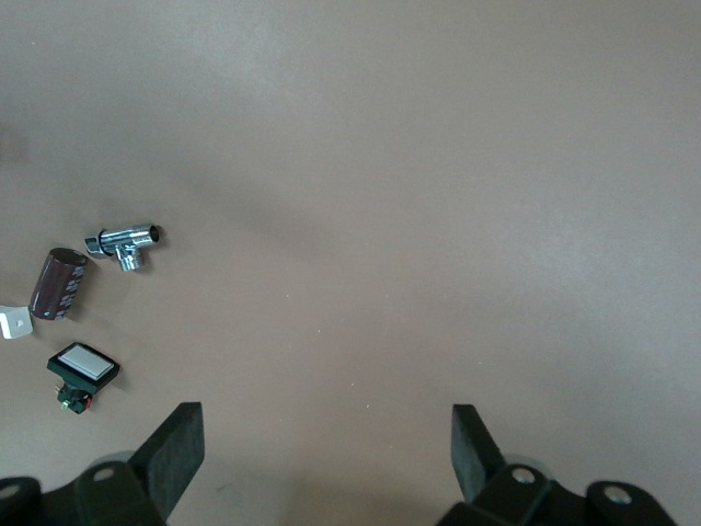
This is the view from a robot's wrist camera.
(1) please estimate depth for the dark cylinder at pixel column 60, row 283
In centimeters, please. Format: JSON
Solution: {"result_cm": 36.9}
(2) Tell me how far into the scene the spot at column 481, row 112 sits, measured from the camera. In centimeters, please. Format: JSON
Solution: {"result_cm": 33.3}
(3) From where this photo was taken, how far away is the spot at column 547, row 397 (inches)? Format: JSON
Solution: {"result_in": 14.8}
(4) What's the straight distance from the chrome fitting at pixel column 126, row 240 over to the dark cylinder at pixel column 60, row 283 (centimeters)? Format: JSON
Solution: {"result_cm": 7.3}
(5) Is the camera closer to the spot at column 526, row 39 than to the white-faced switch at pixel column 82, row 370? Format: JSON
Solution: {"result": true}
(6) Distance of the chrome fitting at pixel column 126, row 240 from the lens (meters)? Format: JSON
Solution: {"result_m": 0.361}
